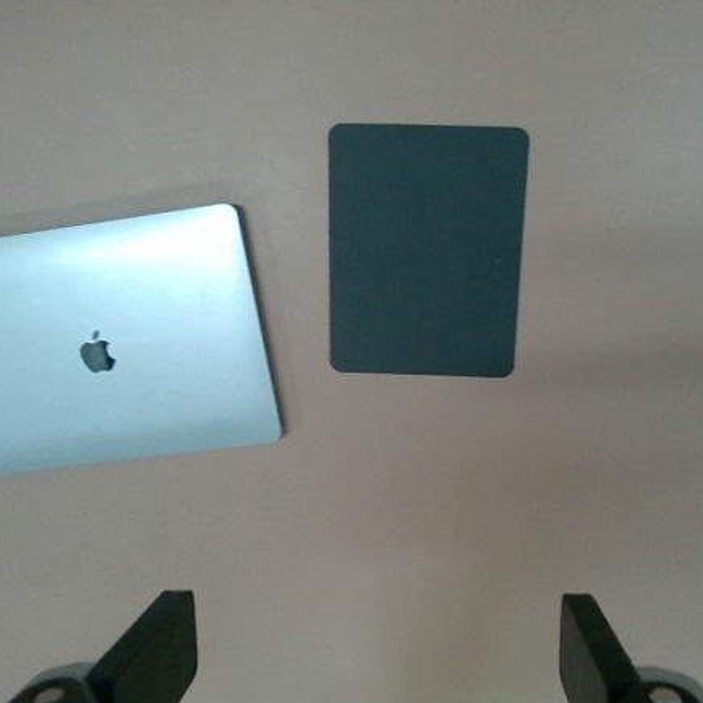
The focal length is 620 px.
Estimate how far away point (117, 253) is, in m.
0.532
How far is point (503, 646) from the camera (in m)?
0.636
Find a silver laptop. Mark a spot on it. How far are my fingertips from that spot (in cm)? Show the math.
Where the fingertips would meet: pixel (377, 625), depth ~ 16.4 cm
Silver laptop: pixel (93, 343), depth ~ 55.4 cm
Ahead = object depth - fingertip depth = 55.4 - 16.4 = 39.0 cm
Right of the fingertips ~ -28.0 cm
Down from the fingertips ~ -10.5 cm
Distance = sqrt(ahead**2 + right**2 + down**2) = sqrt(39.0**2 + (-28.0)**2 + (-10.5)**2) = 49.1 cm
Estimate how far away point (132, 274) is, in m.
0.536
